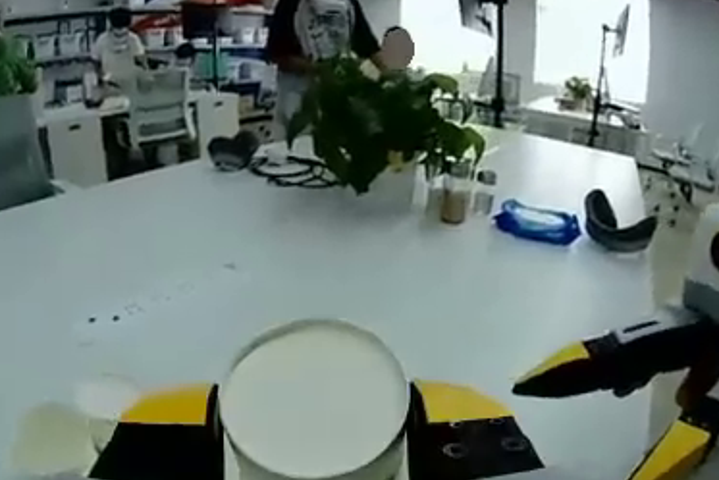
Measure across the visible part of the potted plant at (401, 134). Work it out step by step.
Actual span ≈ 38.3 cm
Opposite edges: (296, 114), (483, 150)
Apparent span = √((483 - 296)² + (150 - 114)²) = 190 px
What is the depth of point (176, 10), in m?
5.07
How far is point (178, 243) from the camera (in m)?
0.68
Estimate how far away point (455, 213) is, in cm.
77.1
